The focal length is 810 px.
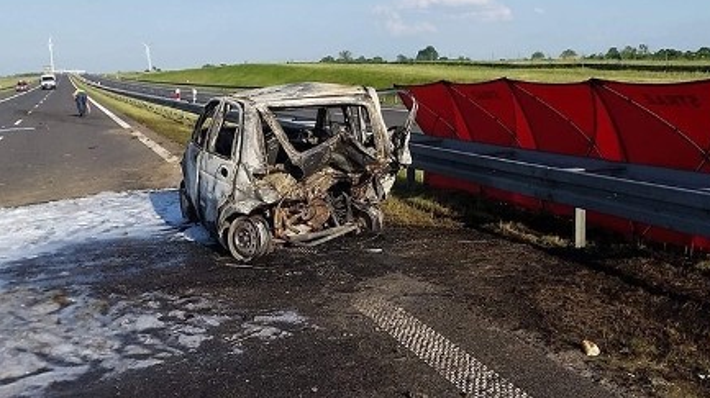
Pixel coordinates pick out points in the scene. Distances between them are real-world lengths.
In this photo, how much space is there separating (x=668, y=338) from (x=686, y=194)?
5.00 ft

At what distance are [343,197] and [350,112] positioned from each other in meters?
1.15

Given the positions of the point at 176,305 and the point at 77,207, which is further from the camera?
the point at 77,207

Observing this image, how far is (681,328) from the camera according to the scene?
518 cm

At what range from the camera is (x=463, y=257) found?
7507mm

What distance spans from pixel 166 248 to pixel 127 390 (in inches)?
154

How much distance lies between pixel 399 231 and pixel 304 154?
1572 mm

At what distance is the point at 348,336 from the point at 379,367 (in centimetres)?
64

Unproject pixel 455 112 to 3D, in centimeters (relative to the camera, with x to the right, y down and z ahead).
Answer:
(148, -129, 1197)

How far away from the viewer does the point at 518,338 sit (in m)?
5.20

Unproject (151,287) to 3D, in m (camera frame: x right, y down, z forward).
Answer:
(-1.68, 0.74, 6.93)

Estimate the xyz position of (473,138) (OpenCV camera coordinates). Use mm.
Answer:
(1708, -877, 11681)

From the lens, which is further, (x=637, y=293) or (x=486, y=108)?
(x=486, y=108)

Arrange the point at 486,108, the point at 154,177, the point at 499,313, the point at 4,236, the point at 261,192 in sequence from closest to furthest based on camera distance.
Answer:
the point at 499,313 → the point at 261,192 → the point at 4,236 → the point at 486,108 → the point at 154,177

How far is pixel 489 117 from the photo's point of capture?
36.2ft

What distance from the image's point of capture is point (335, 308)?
6044 millimetres

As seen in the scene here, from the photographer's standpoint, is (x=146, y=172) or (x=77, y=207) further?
(x=146, y=172)

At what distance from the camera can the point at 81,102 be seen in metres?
35.2

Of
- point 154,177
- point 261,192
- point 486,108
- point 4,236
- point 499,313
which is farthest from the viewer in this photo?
point 154,177

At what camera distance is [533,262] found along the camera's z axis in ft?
23.5

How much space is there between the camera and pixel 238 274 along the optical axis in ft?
23.8

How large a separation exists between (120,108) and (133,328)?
36812mm

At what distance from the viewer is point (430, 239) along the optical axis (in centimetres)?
838
